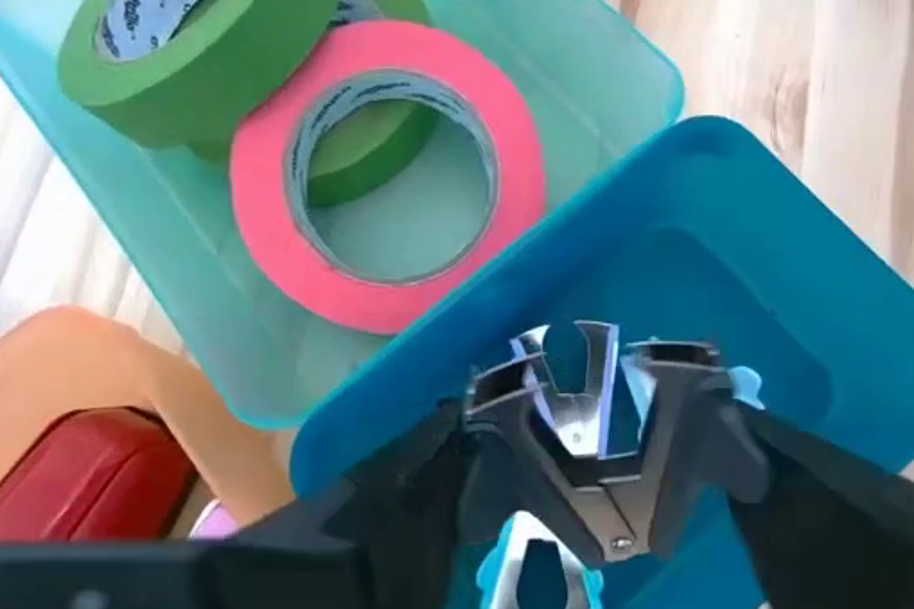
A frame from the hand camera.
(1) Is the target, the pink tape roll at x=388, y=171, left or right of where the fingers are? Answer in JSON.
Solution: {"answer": "left"}
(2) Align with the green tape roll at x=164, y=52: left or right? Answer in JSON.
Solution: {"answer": "left"}
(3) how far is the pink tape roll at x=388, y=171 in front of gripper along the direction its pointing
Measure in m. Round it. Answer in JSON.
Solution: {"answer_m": 0.17}
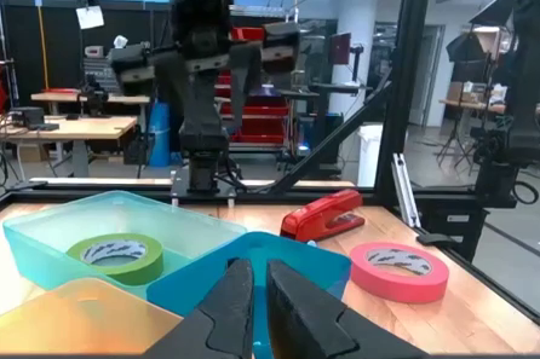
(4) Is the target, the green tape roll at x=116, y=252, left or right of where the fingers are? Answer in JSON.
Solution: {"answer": "left"}
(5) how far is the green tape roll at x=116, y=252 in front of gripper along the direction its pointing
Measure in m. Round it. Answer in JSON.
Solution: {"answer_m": 0.37}
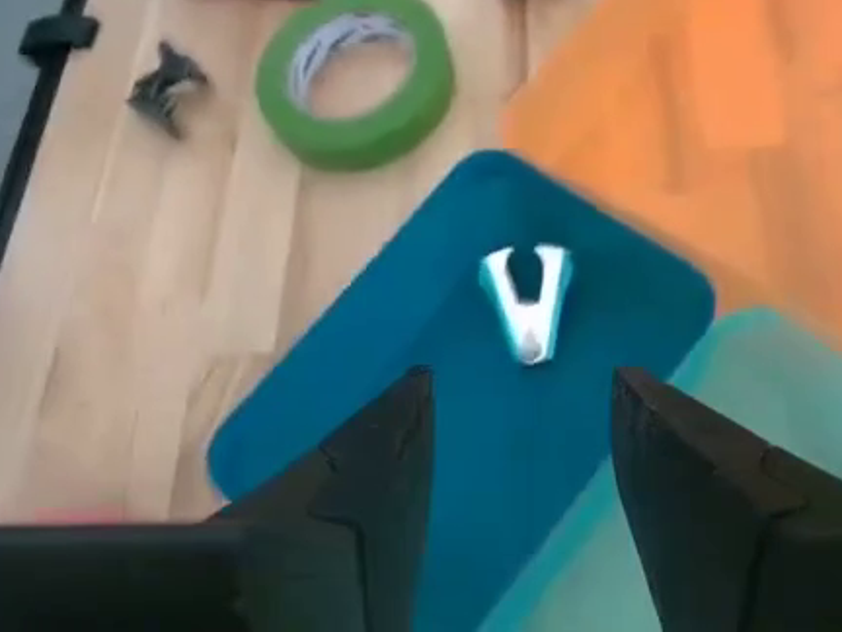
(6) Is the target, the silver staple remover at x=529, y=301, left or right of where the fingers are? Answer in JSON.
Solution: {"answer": "right"}
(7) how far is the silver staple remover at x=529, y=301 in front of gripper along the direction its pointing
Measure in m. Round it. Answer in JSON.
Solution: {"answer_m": 0.19}
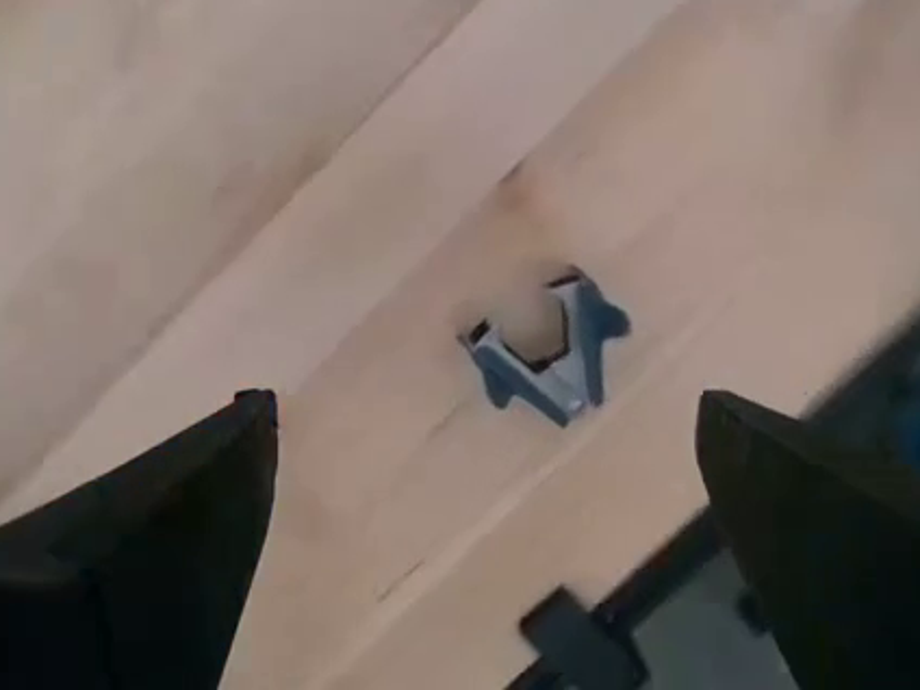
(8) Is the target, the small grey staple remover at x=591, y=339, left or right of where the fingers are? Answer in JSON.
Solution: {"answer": "right"}
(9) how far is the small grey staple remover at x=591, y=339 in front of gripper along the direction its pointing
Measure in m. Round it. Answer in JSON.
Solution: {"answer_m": 0.12}
